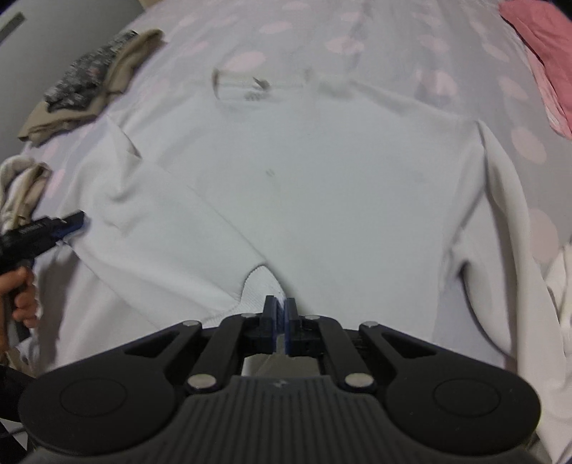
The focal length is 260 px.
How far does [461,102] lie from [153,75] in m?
0.588

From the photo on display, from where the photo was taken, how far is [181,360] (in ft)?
0.223

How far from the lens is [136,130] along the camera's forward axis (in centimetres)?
38.0

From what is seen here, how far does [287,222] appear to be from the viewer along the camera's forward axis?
0.274m

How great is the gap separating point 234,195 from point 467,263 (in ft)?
0.851

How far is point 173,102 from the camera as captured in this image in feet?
1.258

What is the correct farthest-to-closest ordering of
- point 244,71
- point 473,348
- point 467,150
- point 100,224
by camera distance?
point 244,71 > point 100,224 > point 467,150 > point 473,348

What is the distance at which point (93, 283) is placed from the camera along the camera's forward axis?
0.955 feet

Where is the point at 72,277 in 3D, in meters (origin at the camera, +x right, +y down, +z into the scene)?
(-0.308, 0.056, 0.303)

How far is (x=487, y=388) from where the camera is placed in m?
0.043

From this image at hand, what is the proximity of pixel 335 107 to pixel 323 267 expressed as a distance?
0.215m

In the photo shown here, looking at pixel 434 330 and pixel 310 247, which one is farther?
pixel 310 247

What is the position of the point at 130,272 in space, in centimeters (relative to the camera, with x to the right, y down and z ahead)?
(-17.5, 3.8, 27.4)

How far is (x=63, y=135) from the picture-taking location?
1.534ft

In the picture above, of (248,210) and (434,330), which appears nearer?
(434,330)

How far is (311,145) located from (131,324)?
0.299 m

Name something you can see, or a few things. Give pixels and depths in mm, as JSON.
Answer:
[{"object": "collar", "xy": [250, 86], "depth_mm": 364}]

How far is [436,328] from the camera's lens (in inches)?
8.10
